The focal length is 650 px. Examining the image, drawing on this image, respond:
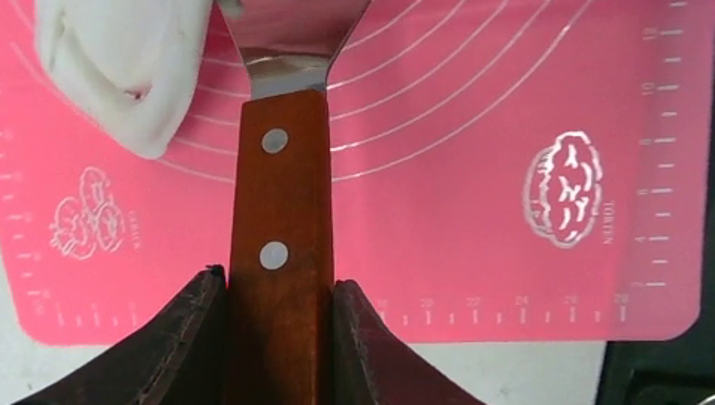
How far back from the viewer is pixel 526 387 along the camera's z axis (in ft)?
0.923

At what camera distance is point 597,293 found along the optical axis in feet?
0.868

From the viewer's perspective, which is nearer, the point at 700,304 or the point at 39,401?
the point at 39,401

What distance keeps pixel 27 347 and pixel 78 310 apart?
0.126 feet

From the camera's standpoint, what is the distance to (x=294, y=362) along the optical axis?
12.7 cm

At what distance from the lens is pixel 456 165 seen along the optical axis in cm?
25.5

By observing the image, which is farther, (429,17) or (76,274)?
(76,274)

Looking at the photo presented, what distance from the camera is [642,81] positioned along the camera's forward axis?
240mm

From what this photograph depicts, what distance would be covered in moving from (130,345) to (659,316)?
9.01 inches

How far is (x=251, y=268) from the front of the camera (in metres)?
0.138

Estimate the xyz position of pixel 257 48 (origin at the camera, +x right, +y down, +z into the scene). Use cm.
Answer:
(-3.0, -4.5, 18.8)

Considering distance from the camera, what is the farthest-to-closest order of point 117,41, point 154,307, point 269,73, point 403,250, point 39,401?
point 154,307 > point 403,250 > point 117,41 > point 269,73 > point 39,401

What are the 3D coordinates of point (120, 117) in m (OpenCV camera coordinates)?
(-0.090, -0.032, 0.237)

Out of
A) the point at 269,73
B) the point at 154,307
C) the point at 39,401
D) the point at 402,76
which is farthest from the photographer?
the point at 154,307

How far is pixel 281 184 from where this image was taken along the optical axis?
0.489 feet

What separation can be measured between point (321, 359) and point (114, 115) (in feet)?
0.503

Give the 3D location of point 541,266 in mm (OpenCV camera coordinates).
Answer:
(73, 26, 264)

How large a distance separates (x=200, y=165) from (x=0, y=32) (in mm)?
100

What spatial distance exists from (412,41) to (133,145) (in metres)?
0.113

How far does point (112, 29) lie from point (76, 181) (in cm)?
8.0

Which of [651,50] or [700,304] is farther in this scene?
[700,304]

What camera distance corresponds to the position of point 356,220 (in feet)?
0.874

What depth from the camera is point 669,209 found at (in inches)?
9.93
